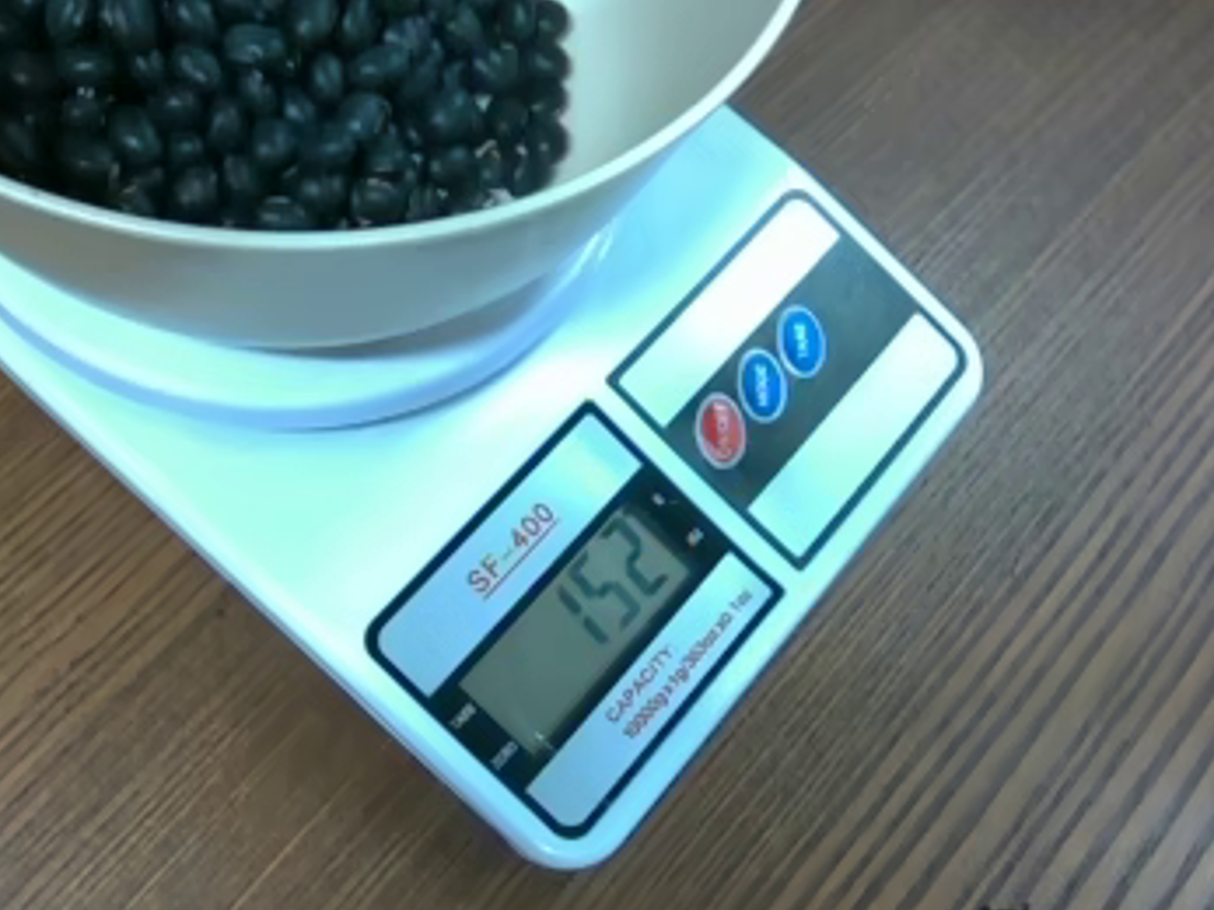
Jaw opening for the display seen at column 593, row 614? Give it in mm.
21 millimetres
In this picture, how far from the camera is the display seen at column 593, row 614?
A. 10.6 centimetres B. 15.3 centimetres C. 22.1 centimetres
C. 22.1 centimetres
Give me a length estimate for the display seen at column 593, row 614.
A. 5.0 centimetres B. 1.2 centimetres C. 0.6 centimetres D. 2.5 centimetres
A. 5.0 centimetres
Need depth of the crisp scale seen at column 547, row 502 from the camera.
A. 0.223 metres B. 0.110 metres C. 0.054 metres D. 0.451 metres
A. 0.223 metres
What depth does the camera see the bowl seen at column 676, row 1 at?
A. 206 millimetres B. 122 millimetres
A. 206 millimetres
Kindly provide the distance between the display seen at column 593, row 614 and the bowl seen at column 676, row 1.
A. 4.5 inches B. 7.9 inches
A. 4.5 inches
